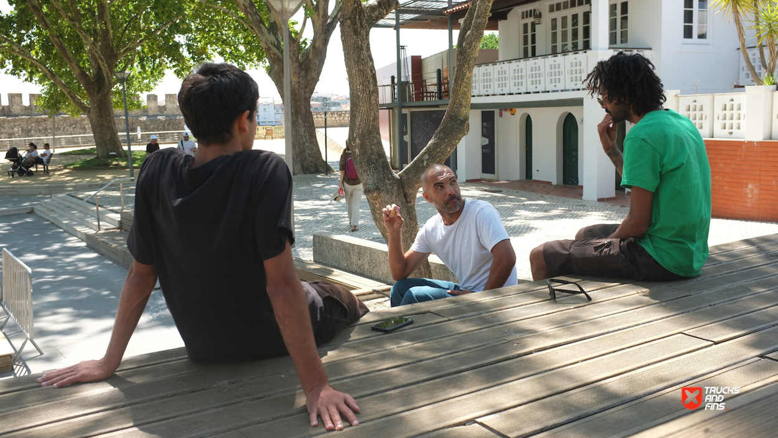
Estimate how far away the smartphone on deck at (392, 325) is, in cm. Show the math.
Edge pixels: (371, 328), (413, 320)
Physical span ≈ 19.8 cm
Span in pixels = sqrt((413 - 371)^2 + (328 - 320)^2) = 43 px
Focal length ≈ 680 px
Distance from the camera = focal length * physical span / span in pixels = 680 * 19.8 / 43 = 313.1 cm
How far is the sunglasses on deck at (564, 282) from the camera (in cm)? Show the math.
Edge pixels: (549, 294), (588, 294)
Physical span ≈ 20.8 cm
Span in pixels = 588 - 549 = 39 px
Distance from the camera = focal length * physical span / span in pixels = 680 * 20.8 / 39 = 362.7 cm
